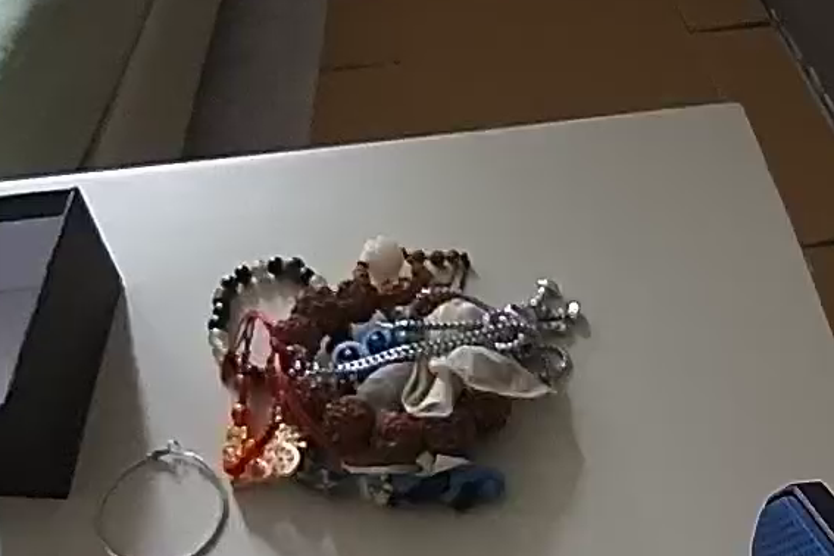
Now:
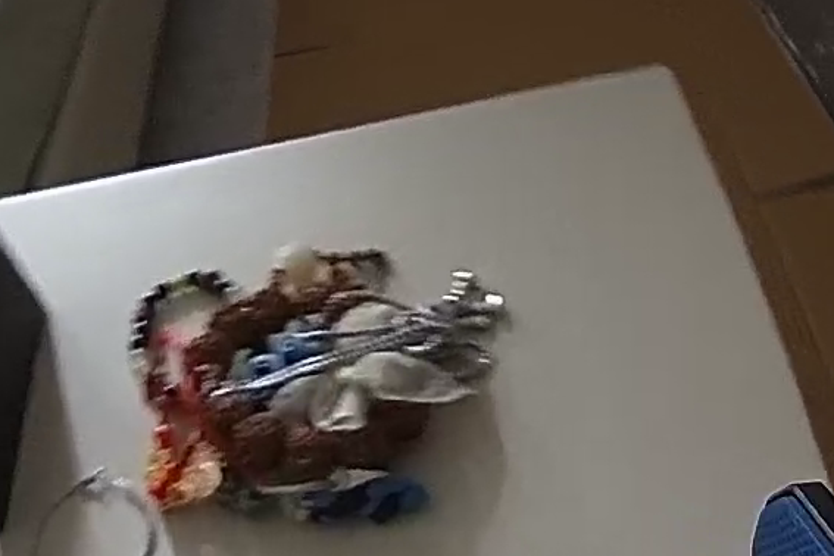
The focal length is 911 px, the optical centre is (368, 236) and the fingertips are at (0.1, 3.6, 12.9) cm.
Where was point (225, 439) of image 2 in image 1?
[312, 418]
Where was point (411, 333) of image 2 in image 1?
[497, 331]
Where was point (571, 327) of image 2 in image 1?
[643, 340]
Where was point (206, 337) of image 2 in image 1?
[292, 320]
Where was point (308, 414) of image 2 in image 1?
[398, 398]
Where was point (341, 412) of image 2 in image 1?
[432, 399]
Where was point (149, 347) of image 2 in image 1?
[228, 328]
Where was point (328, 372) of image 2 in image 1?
[419, 361]
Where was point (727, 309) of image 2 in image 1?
[794, 334]
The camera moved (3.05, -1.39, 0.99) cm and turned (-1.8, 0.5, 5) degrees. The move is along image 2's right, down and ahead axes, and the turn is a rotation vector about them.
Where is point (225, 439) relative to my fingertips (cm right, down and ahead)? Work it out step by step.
In image 1: (312, 418)
Lens distortion: small
Corrected for the turn = (312, 418) rotated by (1.8, -0.5, -5) degrees = (319, 393)
Parallax in x = 319 - 225 = 94 px
Pixels from centre = 319 - 368 = -49 px
Depth = (focal length × move right - pixels from centre × move ahead) / parallax = (911 × 3.05 - (-49) × 0.99) / 94 = (2778.55 - (-48.51)) / 94 = 2827.06 / 94 = 30.1 cm
Right of the camera ≈ -4.9 cm
Down from the camera ≈ 6.9 cm
Offset = (right, down, depth) - fingertips = (-4.9, 6.9, 30.1) - (0.1, 3.6, 12.9) = (-5.0, 3.3, 17.2) cm
If I closed now, would that point be between the fingertips? no
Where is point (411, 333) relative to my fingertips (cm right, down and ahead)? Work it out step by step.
In image 1: (497, 331)
Lens distortion: small
Corrected for the turn = (497, 331) rotated by (1.8, -0.5, -5) degrees = (495, 291)
Parallax in x = 495 - 411 = 84 px
Pixels from centre = 495 - 368 = 127 px
Depth = (focal length × move right - pixels from centre × move ahead) / parallax = (911 × 3.05 - 127 × 0.99) / 84 = (2778.55 - 125.73) / 84 = 2652.82 / 84 = 31.6 cm
Right of the camera = (x - centre x) × depth / focal length = (411 - 368) × 31.6 / 911 = 1.5 cm
Down from the camera = (y - centre y) × depth / focal length = (333 - 236) × 31.6 / 911 = 3.4 cm
Offset = (right, down, depth) - fingertips = (1.5, 3.4, 31.6) - (0.1, 3.6, 12.9) = (1.4, -0.2, 18.7) cm
If I closed now, would that point be between the fingertips? no
